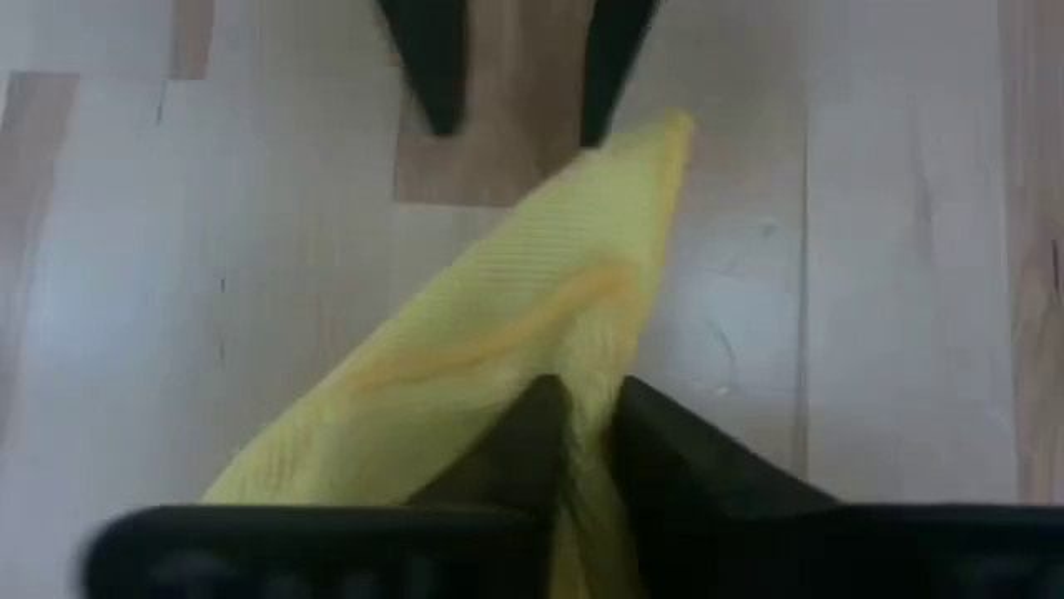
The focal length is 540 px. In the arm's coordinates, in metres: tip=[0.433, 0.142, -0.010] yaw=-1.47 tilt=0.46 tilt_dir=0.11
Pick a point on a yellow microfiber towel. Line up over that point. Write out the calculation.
Yellow microfiber towel: at (534, 310)
Spot straight below the gripper: (587, 393)
Gap right in the image ≈ -0.010 m
Gap up in the image ≈ 0.016 m
Image right, in the arm's axes = (cos(yaw), sin(yaw)) = (cos(-1.47), sin(-1.47)) = (0.101, -0.995)
Image up, in the arm's axes = (-sin(yaw), cos(yaw)) = (0.995, 0.101)
Move = gap right × image right + gap up × image up = -0.010 × (0.101, -0.995) + 0.016 × (0.995, 0.101) = (0.015, 0.012) m
Goal = tip + move = (0.433, 0.142) + (0.015, 0.012) = (0.448, 0.154) m
Distance to move = √(0.015² + 0.012²) = 0.019 m
Lined up to begin with (within 0.02 m)? 0.019 < 0.02, so yes
